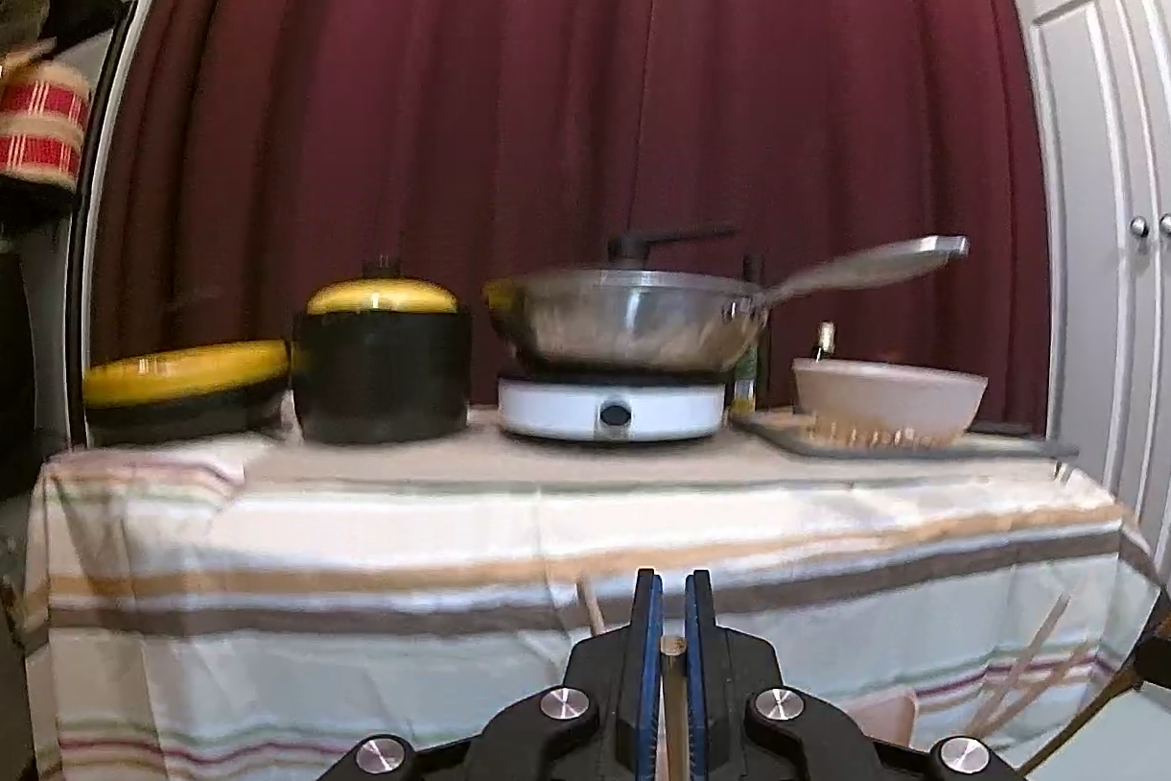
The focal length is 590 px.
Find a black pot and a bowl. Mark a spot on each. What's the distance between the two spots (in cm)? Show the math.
Black pot: at (383, 349), depth ≈ 54.1 cm
Bowl: at (931, 406), depth ≈ 56.3 cm
Gap across the image ≈ 55.8 cm
Depth gap = 56.3 - 54.1 = 2.2 cm
Distance = √(gap across the image² + depth gap²) = √(55.8² + 2.2²) = 55.8 cm
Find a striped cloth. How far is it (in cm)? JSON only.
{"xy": [218, 627], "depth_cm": 37.9}
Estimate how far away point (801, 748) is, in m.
0.071
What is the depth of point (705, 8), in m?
0.844
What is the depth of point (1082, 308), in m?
0.947
